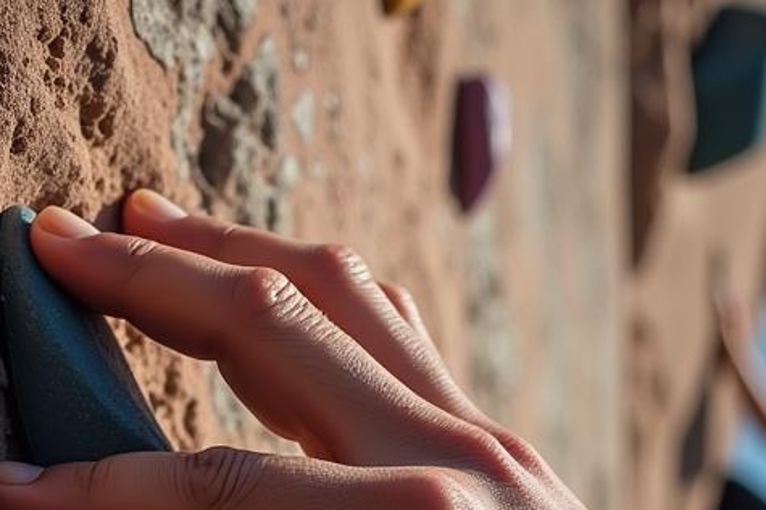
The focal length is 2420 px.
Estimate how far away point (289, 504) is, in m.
0.535
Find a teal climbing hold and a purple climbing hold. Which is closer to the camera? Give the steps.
Teal climbing hold: pixel (73, 399), depth ≈ 54.5 cm
Purple climbing hold: pixel (478, 136), depth ≈ 95.6 cm
Depths: 54.5 < 95.6
Closer to the camera: teal climbing hold
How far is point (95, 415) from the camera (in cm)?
54.5
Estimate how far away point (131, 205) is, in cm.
60.8
